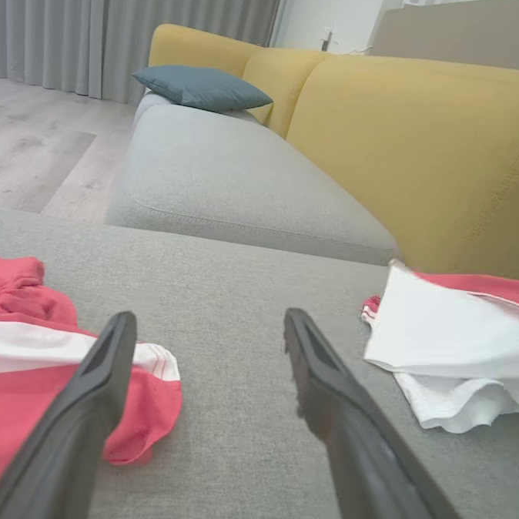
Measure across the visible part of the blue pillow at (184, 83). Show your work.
True size ~ 64.6 cm
Opposite edges: (134, 73), (272, 103)
Size in the image = sqrt((272 - 134)**2 + (103 - 73)**2) = 141 px
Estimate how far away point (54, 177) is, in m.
1.507
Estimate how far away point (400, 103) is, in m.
0.866
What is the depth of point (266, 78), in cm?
192.9
